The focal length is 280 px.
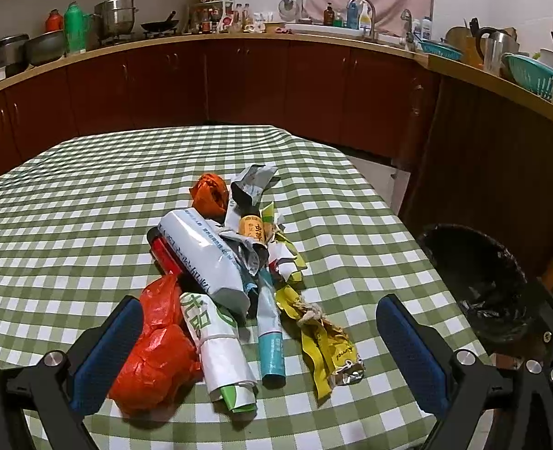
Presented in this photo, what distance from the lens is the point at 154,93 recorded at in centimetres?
147.6

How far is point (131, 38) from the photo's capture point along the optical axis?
1.383 m

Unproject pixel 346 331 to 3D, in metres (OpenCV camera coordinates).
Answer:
(0.052, 0.078, 0.196)

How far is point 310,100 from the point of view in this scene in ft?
5.601

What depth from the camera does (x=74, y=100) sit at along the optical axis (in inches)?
39.75

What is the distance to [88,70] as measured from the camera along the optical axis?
3.328 feet

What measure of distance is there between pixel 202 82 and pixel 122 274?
2.010 meters

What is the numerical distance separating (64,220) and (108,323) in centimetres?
29.0

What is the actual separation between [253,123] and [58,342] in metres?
1.995

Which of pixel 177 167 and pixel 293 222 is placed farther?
pixel 177 167

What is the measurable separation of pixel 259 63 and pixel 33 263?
1.840m

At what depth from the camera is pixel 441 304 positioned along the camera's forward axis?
212 millimetres

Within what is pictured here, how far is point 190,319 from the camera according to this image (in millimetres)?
181

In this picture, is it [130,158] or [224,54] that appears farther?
[224,54]

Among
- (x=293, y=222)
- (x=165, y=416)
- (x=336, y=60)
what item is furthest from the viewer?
(x=336, y=60)

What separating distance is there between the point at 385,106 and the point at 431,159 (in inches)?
44.60

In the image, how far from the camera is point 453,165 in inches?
23.13

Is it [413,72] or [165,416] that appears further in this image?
[413,72]

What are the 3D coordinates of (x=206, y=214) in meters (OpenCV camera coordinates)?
(-0.071, -0.010, 0.281)

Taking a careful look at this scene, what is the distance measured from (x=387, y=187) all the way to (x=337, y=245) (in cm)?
142.8

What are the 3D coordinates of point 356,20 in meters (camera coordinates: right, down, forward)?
(0.639, -1.561, 1.697)

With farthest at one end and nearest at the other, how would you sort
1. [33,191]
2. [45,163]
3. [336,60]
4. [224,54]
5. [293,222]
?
[224,54], [336,60], [45,163], [33,191], [293,222]

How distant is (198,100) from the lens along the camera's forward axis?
1.892 metres
